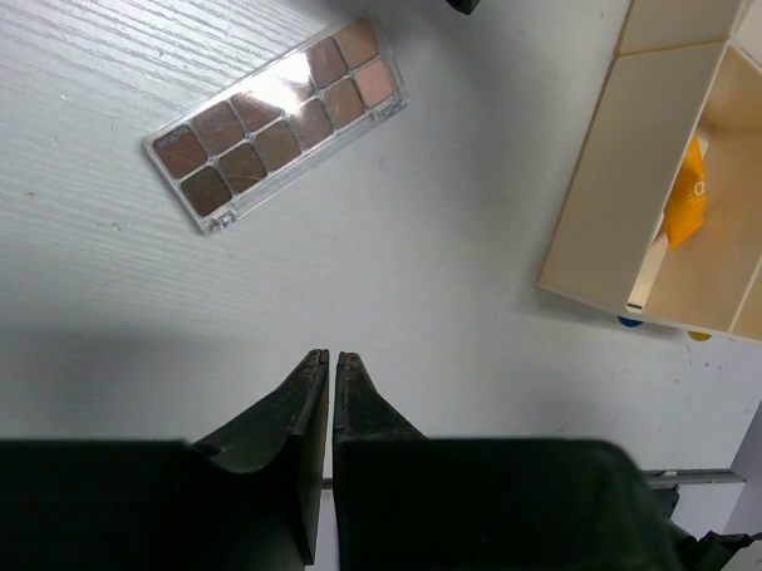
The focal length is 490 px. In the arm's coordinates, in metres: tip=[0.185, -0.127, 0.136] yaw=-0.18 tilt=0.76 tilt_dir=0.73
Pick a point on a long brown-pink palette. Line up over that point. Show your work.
Long brown-pink palette: at (275, 123)
Where the gripper would land: (219, 275)
Error right in the image ≈ 0.031 m
Error up in the image ≈ 0.074 m
Image right, in the arm's axes = (cos(yaw), sin(yaw)) = (cos(-0.18), sin(-0.18)) = (0.984, -0.179)
Image up, in the arm's axes = (-sin(yaw), cos(yaw)) = (0.179, 0.984)
Move = error right × image right + error up × image up = 0.031 × (0.984, -0.179) + 0.074 × (0.179, 0.984) = (0.044, 0.067) m
New position = tip + move = (0.185, -0.127) + (0.044, 0.067) = (0.229, -0.060) m
Distance to move = √(0.044² + 0.067²) = 0.080 m
Lined up before moving (within 0.02 m)? 0.080 ≥ 0.02, so no
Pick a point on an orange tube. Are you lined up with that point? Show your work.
Orange tube: at (684, 195)
Where the gripper would land: (219, 275)
Error right in the image ≈ 0.343 m
Error up in the image ≈ 0.030 m
Image right, in the arm's axes = (cos(yaw), sin(yaw)) = (cos(-0.18), sin(-0.18)) = (0.984, -0.179)
Image up, in the arm's axes = (-sin(yaw), cos(yaw)) = (0.179, 0.984)
Move = error right × image right + error up × image up = 0.343 × (0.984, -0.179) + 0.030 × (0.179, 0.984) = (0.343, -0.032) m
New position = tip + move = (0.185, -0.127) + (0.343, -0.032) = (0.528, -0.159) m
Distance to move = √(0.343² + (-0.032)²) = 0.344 m
Lined up (within 0.02 m)? 0.344 ≥ 0.02, so no
